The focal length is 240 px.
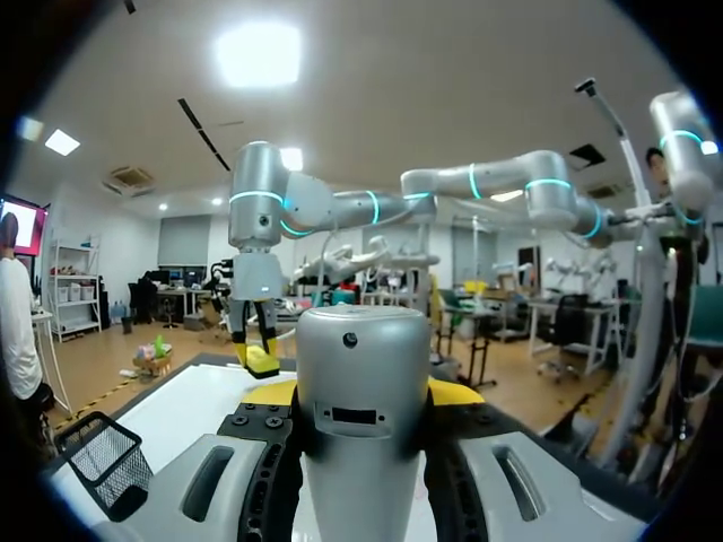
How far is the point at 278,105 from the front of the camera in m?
1.73

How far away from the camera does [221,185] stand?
3356mm

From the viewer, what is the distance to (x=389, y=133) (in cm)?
233.9

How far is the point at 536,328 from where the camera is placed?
267.2cm

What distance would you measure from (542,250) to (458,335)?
3.00 metres

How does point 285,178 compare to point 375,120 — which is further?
point 375,120

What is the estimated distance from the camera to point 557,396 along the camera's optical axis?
1.41 m

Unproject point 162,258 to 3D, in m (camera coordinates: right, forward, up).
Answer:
(-4.751, 4.017, 0.502)

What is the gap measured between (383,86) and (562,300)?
8.690 feet

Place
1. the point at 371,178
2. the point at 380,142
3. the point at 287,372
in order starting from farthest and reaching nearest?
the point at 371,178 > the point at 380,142 > the point at 287,372

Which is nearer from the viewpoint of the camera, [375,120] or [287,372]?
[287,372]

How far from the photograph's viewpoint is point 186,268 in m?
4.25

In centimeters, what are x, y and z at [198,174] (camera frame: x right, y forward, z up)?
(-263.8, 278.3, 164.4)

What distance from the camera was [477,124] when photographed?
1.94 meters

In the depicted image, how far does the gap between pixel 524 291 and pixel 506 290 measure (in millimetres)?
459

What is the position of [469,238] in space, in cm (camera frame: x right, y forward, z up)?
(210.1, 457.8, 84.2)

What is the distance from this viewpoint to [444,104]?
171.9 centimetres

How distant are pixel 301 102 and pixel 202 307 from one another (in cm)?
304.4

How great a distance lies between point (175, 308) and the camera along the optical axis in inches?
150.84

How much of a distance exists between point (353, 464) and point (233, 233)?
15.22 inches

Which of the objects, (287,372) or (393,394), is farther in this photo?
(287,372)

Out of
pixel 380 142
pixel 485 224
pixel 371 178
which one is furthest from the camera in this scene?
pixel 485 224

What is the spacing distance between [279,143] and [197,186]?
2033mm
